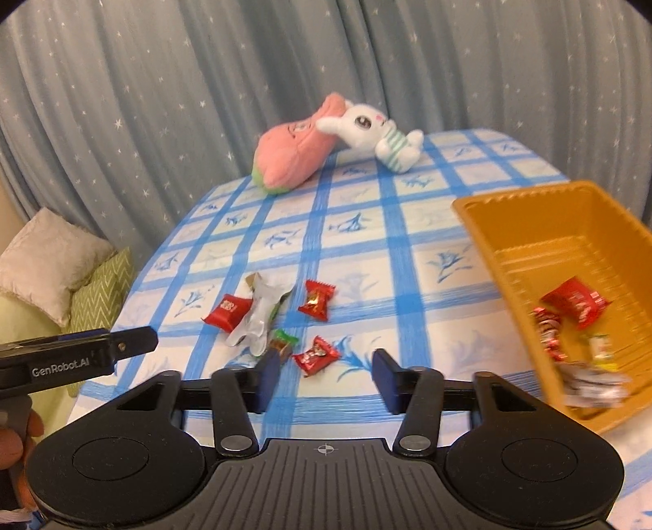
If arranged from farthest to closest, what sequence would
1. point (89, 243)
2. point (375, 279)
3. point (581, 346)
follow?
point (89, 243) → point (375, 279) → point (581, 346)

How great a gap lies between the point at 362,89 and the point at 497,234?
1.756ft

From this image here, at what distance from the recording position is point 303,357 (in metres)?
0.266

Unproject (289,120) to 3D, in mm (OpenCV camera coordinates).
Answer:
(-98, -449, 758)

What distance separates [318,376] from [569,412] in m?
0.206

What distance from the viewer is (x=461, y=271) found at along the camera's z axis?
1.017 feet

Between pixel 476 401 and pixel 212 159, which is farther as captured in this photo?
pixel 212 159

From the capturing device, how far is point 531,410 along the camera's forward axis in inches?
2.47

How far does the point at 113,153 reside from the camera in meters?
0.750

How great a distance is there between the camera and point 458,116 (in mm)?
673

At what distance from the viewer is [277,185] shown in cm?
51.6

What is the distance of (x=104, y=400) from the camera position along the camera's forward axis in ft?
0.995

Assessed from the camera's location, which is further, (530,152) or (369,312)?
(530,152)

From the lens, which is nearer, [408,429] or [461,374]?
[408,429]

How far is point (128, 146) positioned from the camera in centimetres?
73.3

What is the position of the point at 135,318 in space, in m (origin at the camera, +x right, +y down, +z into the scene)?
(-0.303, 0.057, 0.421)

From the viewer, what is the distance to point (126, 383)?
1.040 ft

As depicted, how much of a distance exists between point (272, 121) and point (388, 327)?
69.1 cm

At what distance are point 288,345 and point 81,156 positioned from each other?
109.0 cm

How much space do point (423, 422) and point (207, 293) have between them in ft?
1.306

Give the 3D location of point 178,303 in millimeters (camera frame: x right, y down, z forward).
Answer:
(-216, 30, 416)

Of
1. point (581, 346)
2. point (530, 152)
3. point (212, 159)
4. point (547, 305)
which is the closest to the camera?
point (581, 346)

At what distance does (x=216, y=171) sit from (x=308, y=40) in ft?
1.500
